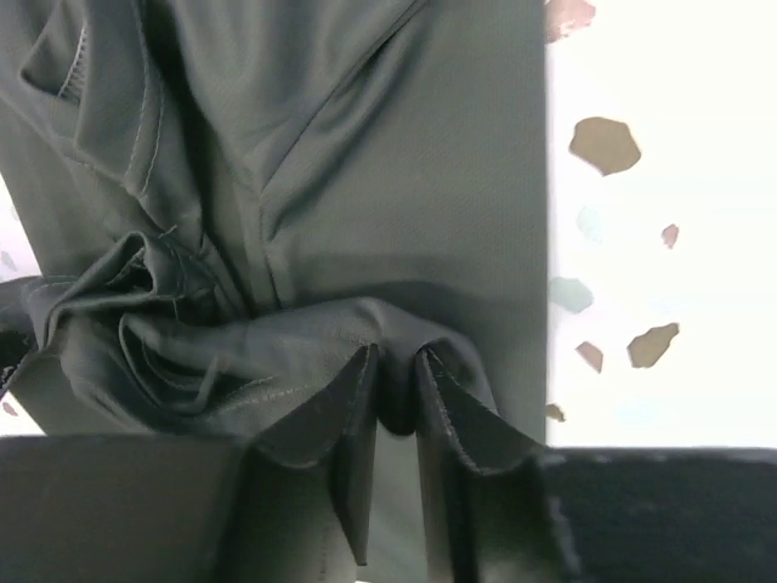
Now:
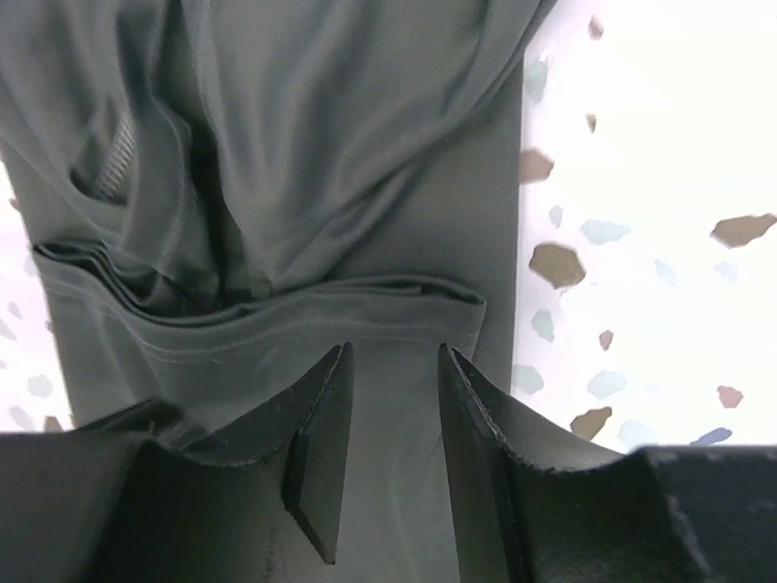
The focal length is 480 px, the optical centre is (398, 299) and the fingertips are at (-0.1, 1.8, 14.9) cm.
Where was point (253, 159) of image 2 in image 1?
[216, 33]
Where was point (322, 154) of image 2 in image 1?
[298, 20]
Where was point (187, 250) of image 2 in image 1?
[161, 164]
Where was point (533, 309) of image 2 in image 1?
[576, 204]
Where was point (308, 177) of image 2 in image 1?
[285, 52]
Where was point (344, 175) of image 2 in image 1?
[330, 47]
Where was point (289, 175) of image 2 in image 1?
[263, 49]
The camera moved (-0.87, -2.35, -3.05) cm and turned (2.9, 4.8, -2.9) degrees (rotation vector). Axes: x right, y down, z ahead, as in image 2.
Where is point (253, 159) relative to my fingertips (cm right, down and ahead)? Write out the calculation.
In image 1: (216, 33)
Lens distortion: small
Corrected for the turn = (216, 33) rotated by (-2.9, -4.8, 2.9) degrees = (188, 46)
Disparity in y = 46 − 159 = -113 px
Pixels from centre = 46 − 299 = -253 px
Depth = (focal length × move down − pixels from centre × move ahead) / disparity = (480 × (-2.35) − (-253) × (-3.05)) / (-113) = (-1128 − 771.65) / (-113) = -1899.65 / (-113) = 16.8 cm
Right of the camera = (x − centre x) × depth / focal length = (253 − 398) × 16.8 / 480 = -5.1 cm
Down from the camera = (y − centre y) × depth / focal length = (159 − 299) × 16.8 / 480 = -4.9 cm
From the fingertips = (right, down, depth) − fingertips = (-5.1, -4.9, 16.8) − (-0.1, 1.8, 14.9) = (-5.0, -6.7, 1.9) cm
Between the fingers? no
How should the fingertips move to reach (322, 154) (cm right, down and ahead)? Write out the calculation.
In image 1: (298, 20)
Lens distortion: small
Corrected for the turn = (298, 20) rotated by (-2.9, -4.8, 2.9) degrees = (272, 41)
Disparity in y = 41 − 154 = -113 px
Pixels from centre = 41 − 299 = -258 px
Depth = (focal length × move down − pixels from centre × move ahead) / disparity = (480 × (-2.35) − (-258) × (-3.05)) / (-113) = (-1128 − 786.9) / (-113) = -1914.9 / (-113) = 16.9 cm
Right of the camera = (x − centre x) × depth / focal length = (322 − 398) × 16.9 / 480 = -2.7 cm
Down from the camera = (y − centre y) × depth / focal length = (154 − 299) × 16.9 / 480 = -5.1 cm
From the fingertips = (right, down, depth) − fingertips = (-2.7, -5.1, 16.9) − (-0.1, 1.8, 14.9) = (-2.6, -6.9, 2.0) cm
Between the fingers? no
